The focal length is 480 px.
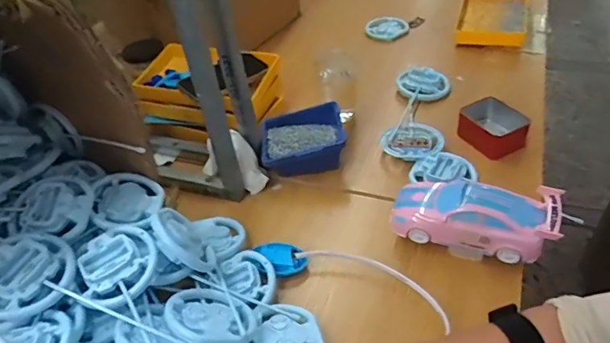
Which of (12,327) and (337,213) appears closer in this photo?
(12,327)

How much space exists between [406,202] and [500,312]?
0.293 metres

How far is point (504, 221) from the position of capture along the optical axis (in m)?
0.566

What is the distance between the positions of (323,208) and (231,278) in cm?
21.4

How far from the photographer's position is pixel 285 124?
804 mm

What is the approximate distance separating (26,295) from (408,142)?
559mm

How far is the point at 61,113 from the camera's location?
67.2cm

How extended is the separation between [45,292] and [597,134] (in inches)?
66.27

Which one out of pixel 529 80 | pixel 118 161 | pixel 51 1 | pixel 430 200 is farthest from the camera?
pixel 529 80

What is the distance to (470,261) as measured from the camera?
61.6 centimetres

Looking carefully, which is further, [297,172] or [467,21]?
[467,21]

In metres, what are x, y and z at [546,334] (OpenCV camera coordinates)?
(0.163, 0.110, 0.322)

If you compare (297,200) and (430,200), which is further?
(297,200)

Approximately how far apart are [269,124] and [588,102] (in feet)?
4.388

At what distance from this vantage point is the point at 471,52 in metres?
0.942

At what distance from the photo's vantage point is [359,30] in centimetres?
135.6

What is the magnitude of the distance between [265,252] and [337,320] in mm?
135

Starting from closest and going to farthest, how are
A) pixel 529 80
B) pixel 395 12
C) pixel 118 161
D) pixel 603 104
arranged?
pixel 118 161 < pixel 529 80 < pixel 395 12 < pixel 603 104

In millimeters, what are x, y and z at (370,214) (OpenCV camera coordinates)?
(102, 67, 742)

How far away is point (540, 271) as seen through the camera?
1.324m

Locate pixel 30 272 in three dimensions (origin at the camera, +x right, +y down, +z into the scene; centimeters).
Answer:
(-29.3, 10.8, 50.9)

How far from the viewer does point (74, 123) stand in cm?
67.4

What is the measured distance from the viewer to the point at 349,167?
79.2 cm
